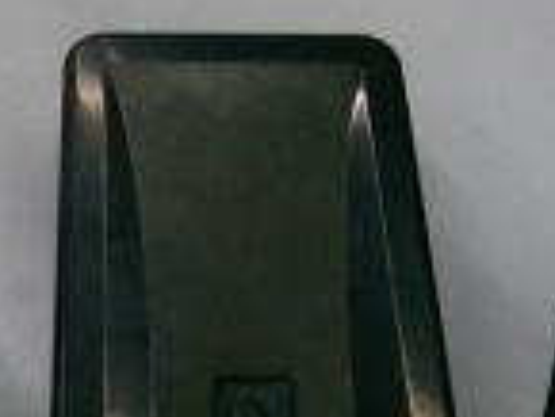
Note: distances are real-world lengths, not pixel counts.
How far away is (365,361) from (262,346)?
1.3cm

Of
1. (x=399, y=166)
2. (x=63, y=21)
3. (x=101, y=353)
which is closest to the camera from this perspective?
(x=101, y=353)

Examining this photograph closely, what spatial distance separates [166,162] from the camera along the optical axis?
11.5 centimetres

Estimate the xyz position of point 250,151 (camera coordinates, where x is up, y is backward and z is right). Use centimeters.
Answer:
(0.8, -11.8, -0.4)

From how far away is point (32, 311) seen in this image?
0.415 feet

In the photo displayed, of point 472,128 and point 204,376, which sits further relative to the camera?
point 472,128

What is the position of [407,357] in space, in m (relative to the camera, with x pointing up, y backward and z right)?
(-0.019, -0.109, 0.016)

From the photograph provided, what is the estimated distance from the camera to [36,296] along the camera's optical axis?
12.8 centimetres

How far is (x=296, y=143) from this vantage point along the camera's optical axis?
4.72 inches

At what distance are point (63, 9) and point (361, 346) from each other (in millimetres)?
87

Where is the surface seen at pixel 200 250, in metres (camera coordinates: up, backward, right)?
(-0.006, -0.110, -0.010)

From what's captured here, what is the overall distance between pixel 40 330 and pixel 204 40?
51 millimetres

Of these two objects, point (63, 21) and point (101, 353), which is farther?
point (63, 21)

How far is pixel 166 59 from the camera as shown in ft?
0.401

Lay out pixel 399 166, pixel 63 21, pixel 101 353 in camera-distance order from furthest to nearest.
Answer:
pixel 63 21, pixel 399 166, pixel 101 353

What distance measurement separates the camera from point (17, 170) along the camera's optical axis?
0.137m

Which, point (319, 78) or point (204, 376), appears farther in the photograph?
point (319, 78)

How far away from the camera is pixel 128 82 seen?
11.9 centimetres

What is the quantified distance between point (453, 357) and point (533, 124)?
0.156ft

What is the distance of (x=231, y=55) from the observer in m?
0.125

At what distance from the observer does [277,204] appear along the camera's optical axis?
11.5 cm

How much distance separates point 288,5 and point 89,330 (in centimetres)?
8.5
